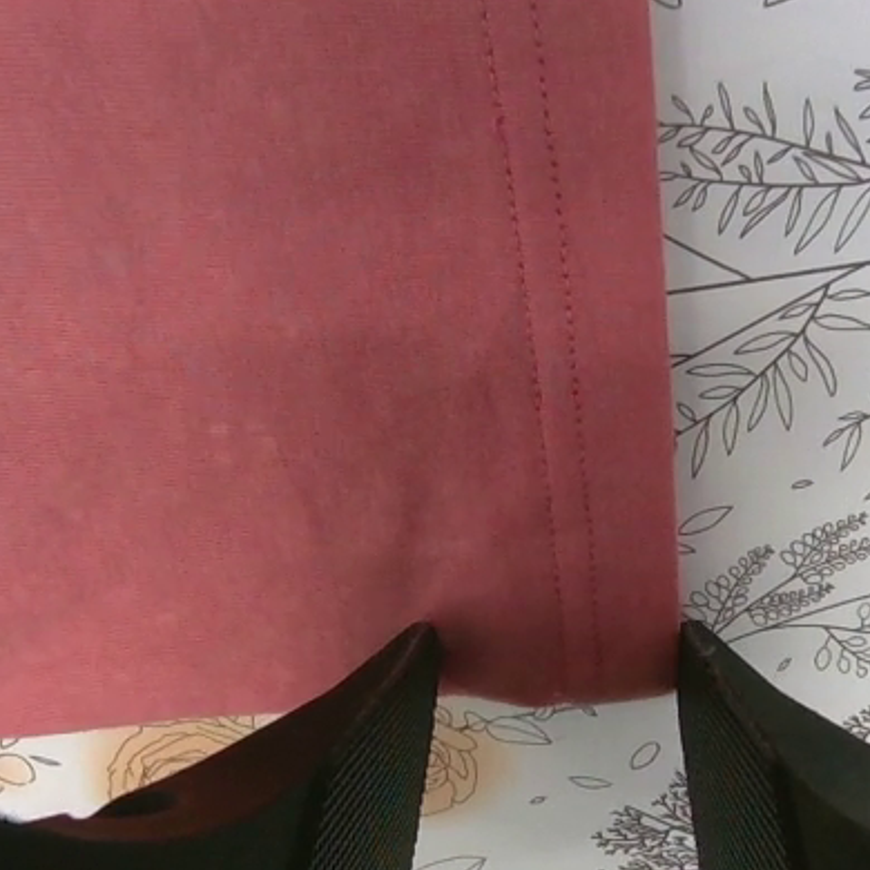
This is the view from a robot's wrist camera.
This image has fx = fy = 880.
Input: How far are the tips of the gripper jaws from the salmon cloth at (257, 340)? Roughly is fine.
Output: roughly 7 cm
